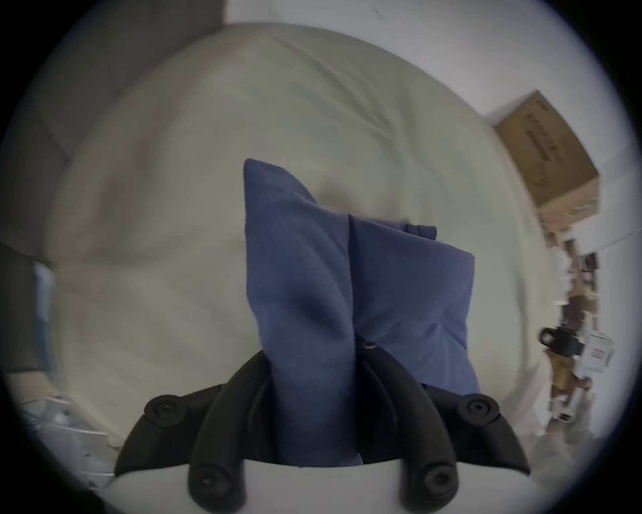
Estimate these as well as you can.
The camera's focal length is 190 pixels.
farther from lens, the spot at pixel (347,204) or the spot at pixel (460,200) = The spot at pixel (460,200)
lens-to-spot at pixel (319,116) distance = 187mm
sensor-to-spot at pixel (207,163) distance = 147mm
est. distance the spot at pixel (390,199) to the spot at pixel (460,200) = 133mm
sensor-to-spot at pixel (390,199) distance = 179mm
